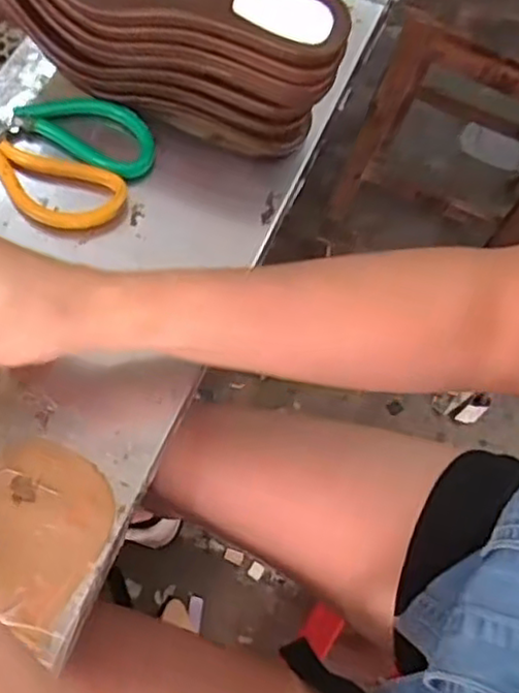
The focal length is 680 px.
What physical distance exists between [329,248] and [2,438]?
101.8 cm

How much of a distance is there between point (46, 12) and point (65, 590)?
34.8 cm

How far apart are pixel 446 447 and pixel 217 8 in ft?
1.173

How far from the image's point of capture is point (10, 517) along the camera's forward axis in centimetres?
35.4

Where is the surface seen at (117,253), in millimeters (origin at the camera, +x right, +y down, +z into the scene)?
(-95, -60, 434)

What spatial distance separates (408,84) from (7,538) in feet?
3.043

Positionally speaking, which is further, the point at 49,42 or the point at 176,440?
the point at 176,440

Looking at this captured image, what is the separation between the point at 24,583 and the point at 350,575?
270 mm

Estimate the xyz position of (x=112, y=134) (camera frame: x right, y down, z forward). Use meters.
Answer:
(-0.106, -0.148, 0.468)

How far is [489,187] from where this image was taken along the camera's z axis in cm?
137.8

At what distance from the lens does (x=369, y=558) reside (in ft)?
1.746

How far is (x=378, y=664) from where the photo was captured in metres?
0.711

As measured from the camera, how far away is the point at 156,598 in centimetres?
101.2

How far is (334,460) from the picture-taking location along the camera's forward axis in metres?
0.553

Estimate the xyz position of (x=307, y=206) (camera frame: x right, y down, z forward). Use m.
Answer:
(0.076, -0.257, 1.291)

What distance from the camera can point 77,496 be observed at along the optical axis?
1.199 ft

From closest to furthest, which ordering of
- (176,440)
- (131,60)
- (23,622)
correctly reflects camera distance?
1. (23,622)
2. (131,60)
3. (176,440)

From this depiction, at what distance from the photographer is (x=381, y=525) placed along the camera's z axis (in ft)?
1.762

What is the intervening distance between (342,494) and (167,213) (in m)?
0.262

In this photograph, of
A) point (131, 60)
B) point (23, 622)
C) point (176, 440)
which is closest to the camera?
point (23, 622)

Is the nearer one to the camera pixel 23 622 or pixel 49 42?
pixel 23 622

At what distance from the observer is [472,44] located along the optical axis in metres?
0.926
